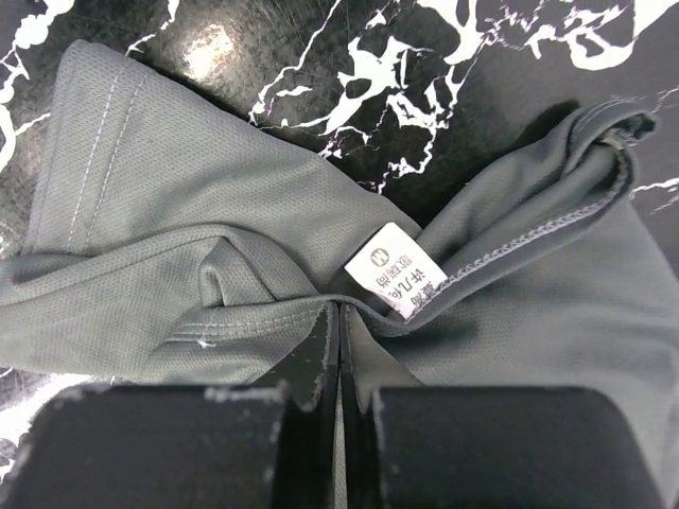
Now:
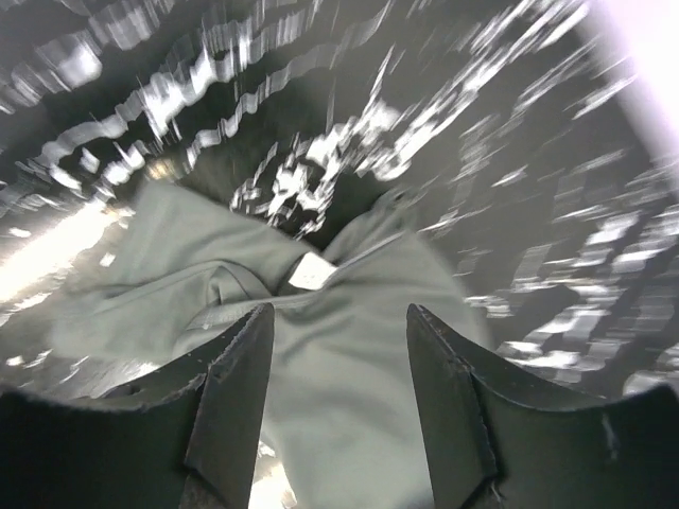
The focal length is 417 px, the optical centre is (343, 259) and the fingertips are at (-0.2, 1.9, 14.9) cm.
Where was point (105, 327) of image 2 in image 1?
[25, 327]
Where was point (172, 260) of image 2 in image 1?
[138, 214]
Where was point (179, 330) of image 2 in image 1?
[159, 336]
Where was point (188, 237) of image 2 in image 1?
[162, 174]
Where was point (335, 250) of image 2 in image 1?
[454, 224]
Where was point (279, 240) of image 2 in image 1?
[341, 192]
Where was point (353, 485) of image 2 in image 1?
out of view
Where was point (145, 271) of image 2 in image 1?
[93, 232]
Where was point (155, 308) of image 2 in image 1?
[109, 300]
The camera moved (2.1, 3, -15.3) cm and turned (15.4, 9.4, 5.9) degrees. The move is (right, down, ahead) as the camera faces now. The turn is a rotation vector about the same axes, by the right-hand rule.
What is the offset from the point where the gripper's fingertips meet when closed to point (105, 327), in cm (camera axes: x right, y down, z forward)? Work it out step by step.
Same point in image 1: (25, 327)
Lens distortion: small
Corrected for the turn = (25, 327) rotated by (-15.4, -9.4, -5.9) degrees = (-128, 522)
Parallax in x = -128 - 105 = -233 px
Pixels from centre = -128 - 343 = -471 px
Depth = (focal length * move right - pixels from centre * move ahead) / parallax = (417 * 2.1 - (-471) * (-15.3)) / (-233) = (875.7 - 7206.3) / (-233) = -6330.6 / (-233) = 27.2 cm
Right of the camera: about -15.7 cm
Down from the camera: about 4.5 cm
From the fingertips = (right, down, depth) - fingertips = (-15.7, 4.5, 27.2) - (-0.2, 1.9, 14.9) = (-15.5, 2.6, 12.3) cm
If I closed now, would that point be between the fingertips? no
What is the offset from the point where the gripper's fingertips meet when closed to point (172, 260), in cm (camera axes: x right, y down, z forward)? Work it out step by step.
Same point in image 1: (138, 214)
Lens distortion: small
Corrected for the turn = (138, 214) rotated by (-15.4, -9.4, -5.9) degrees = (43, 356)
Parallax in x = 43 - 172 = -129 px
Pixels from centre = 43 - 343 = -300 px
Depth = (focal length * move right - pixels from centre * move ahead) / parallax = (417 * 2.1 - (-300) * (-15.3)) / (-129) = (875.7 - 4590) / (-129) = -3714.3 / (-129) = 28.8 cm
Right of the camera = (x - centre x) * depth / focal length = (172 - 343) * 28.8 / 417 = -11.8 cm
Down from the camera = (y - centre y) * depth / focal length = (260 - 259) * 28.8 / 417 = 0.1 cm
From the fingertips = (right, down, depth) - fingertips = (-11.8, 0.1, 28.8) - (-0.2, 1.9, 14.9) = (-11.6, -1.8, 13.9) cm
If I closed now, would that point be between the fingertips? no
